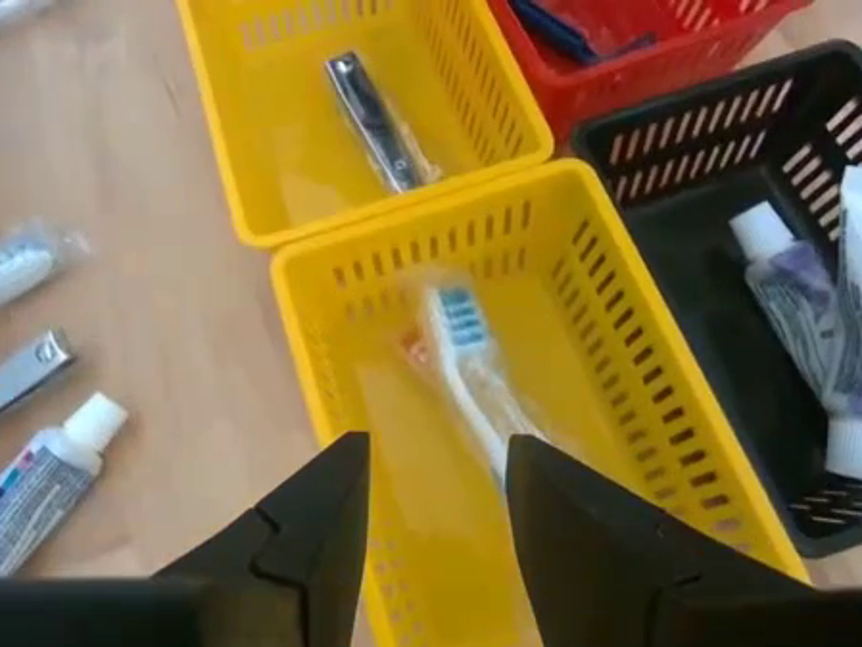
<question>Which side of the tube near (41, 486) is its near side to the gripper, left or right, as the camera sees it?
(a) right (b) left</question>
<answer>a</answer>
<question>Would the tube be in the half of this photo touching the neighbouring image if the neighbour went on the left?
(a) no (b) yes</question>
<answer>b</answer>
